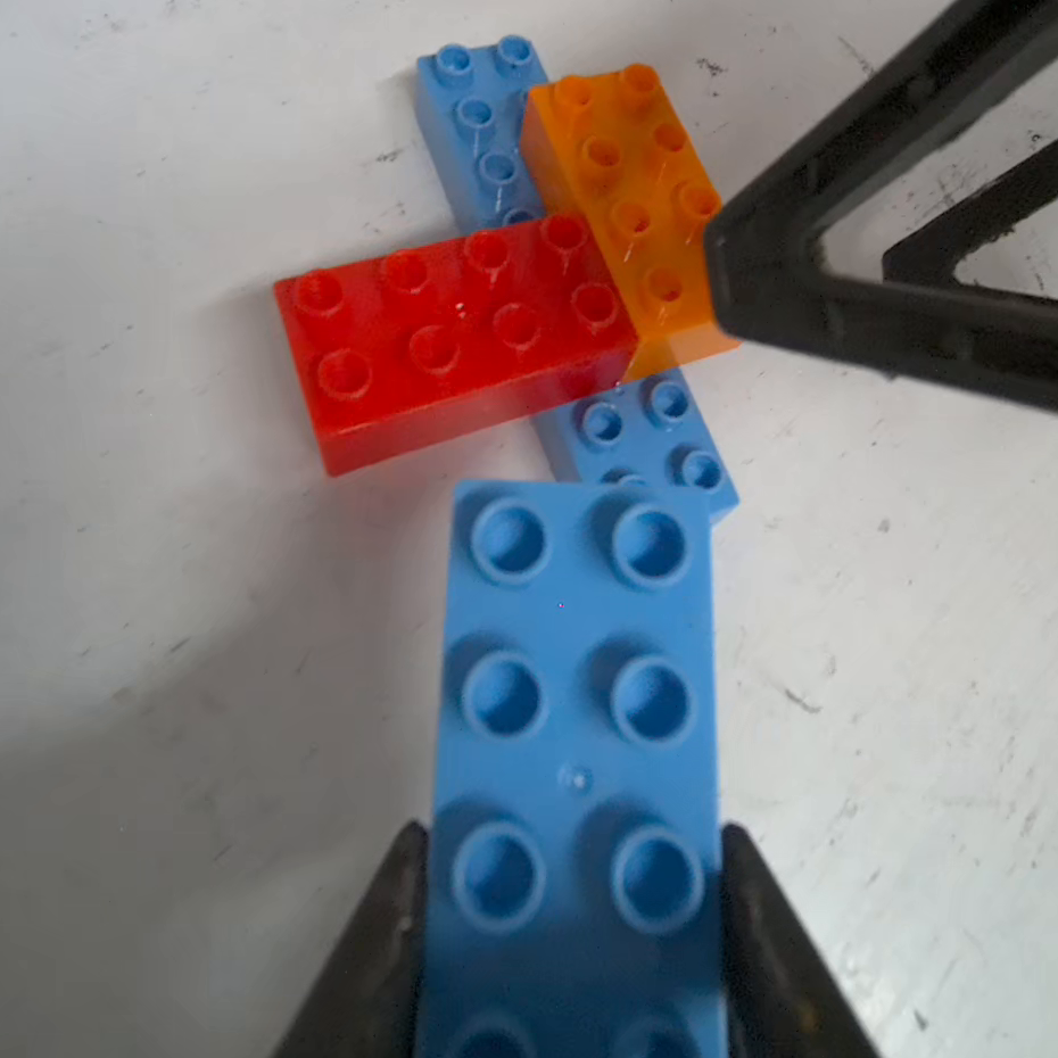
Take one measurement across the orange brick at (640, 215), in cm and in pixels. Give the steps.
Real span ≈ 2.8 cm
Edge pixels: (593, 237), (711, 182)
Apparent span = √((711 - 593)² + (237 - 182)²) = 130 px
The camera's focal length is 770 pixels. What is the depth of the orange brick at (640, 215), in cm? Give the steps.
Distance from the camera = focal length · real span / apparent span = 770 · 2.8 / 130 = 16.6 cm
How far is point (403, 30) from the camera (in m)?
0.221
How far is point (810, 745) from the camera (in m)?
0.167
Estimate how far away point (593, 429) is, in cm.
16.4
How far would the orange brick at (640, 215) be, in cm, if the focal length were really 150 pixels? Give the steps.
Distance from the camera = focal length · real span / apparent span = 150 · 2.8 / 130 = 3.2 cm
